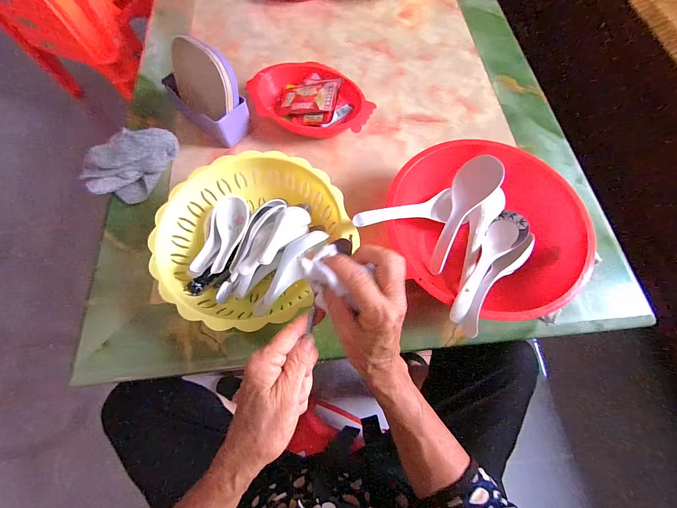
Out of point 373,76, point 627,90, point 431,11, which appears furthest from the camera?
point 627,90

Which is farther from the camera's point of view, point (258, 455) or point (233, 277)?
point (233, 277)

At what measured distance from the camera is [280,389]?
23.0cm

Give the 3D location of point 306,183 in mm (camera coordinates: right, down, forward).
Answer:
(-47, -104, 433)

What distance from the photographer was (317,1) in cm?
68.0

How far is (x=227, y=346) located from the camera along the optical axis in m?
0.39

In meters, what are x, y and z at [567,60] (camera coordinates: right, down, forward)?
(0.733, -0.616, 0.939)

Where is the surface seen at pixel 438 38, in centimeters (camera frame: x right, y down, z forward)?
(21.0, -45.1, 61.7)

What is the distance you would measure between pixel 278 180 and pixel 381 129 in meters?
0.22

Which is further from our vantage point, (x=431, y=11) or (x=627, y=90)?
(x=627, y=90)

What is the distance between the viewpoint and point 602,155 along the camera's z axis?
0.85 metres

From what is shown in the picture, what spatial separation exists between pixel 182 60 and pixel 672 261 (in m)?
1.18

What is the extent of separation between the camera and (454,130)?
516 mm

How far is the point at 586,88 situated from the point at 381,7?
694 millimetres

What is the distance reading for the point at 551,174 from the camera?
39.1 centimetres

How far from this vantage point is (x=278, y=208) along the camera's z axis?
1.362 ft

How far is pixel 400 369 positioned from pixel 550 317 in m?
0.26

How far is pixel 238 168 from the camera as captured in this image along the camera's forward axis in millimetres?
437

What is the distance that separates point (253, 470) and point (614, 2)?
1.31 metres

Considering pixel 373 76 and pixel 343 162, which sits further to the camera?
pixel 373 76

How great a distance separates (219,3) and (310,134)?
472mm

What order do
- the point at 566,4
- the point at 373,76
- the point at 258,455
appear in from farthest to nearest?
the point at 566,4 → the point at 373,76 → the point at 258,455

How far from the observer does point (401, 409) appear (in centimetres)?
27.2
